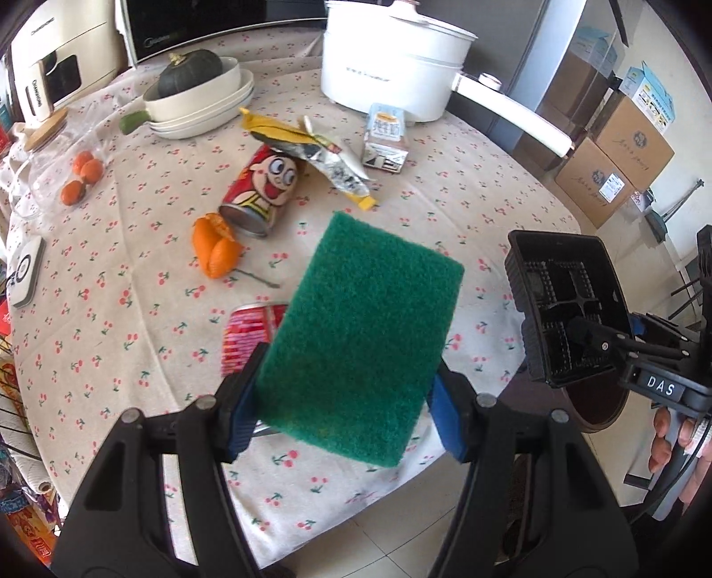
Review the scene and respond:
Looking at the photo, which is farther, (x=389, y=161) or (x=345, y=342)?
(x=389, y=161)

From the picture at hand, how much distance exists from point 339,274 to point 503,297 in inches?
7.81

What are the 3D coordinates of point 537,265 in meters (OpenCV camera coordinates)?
(0.155, -0.011, 0.179)

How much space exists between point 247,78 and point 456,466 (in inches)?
30.22

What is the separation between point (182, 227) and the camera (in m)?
0.235

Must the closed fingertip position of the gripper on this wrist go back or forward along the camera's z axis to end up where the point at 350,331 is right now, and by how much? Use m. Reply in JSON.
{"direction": "back", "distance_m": 0.038}

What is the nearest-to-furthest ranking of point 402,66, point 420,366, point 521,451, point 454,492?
point 521,451
point 420,366
point 402,66
point 454,492

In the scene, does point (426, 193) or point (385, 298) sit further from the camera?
point (426, 193)

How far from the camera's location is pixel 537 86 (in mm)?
319

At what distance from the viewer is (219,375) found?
0.179m

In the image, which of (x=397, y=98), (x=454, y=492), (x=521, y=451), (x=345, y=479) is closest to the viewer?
(x=521, y=451)

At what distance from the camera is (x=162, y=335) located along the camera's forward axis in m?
0.184

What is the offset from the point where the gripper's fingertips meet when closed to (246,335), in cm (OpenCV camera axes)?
(-6.0, 0.0, 2.8)

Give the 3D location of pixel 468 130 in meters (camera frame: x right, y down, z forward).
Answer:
(0.220, -0.265, 0.397)

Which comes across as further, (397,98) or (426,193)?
(397,98)

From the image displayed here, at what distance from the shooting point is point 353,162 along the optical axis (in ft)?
0.772

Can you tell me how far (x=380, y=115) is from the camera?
0.982 feet

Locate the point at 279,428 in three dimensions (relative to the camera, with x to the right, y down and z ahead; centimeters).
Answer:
(-2.3, 5.2, 8.3)

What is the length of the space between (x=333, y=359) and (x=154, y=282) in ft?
0.673

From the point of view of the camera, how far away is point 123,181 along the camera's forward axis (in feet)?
0.840

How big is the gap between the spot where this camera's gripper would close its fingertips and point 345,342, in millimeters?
42

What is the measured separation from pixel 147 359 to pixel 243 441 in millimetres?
162

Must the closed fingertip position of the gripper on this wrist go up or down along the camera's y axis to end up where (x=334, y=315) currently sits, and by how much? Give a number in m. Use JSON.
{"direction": "up", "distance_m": 0.022}

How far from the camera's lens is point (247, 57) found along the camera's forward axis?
0.347 m

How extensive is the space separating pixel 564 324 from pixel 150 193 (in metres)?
0.427

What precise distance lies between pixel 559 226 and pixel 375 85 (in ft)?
1.067

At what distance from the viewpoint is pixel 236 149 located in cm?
29.0
